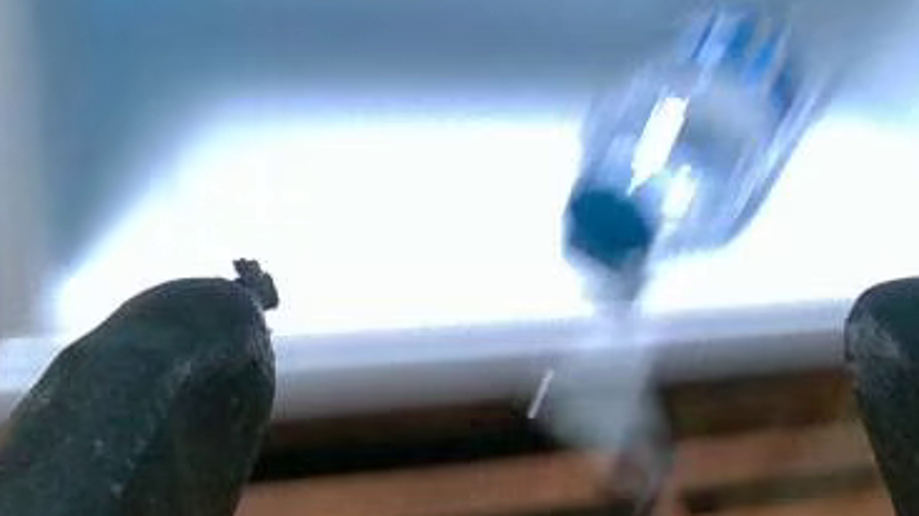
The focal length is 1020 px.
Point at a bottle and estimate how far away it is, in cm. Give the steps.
Position in the image: (684, 144)
Endpoints: (626, 83), (745, 219)
Apparent size = √((745 - 626)² + (219 - 83)²) = 181 px
True size ≈ 6.7 cm
Depth = focal length · true size / apparent size = 1020 · 6.7 / 181 = 37.8 cm
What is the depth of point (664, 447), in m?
0.341
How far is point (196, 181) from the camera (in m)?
0.337
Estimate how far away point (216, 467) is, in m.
0.083
